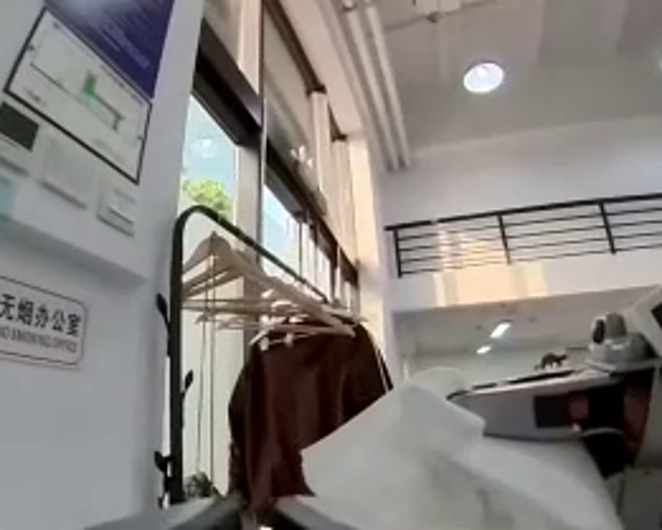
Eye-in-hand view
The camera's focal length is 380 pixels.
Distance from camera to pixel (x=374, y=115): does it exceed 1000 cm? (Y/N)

N

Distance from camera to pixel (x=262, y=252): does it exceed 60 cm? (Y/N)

Y

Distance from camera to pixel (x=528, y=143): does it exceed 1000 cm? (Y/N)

N

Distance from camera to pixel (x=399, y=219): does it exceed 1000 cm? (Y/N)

N

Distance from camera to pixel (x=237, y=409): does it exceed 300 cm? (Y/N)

N

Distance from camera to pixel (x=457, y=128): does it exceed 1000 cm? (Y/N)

N

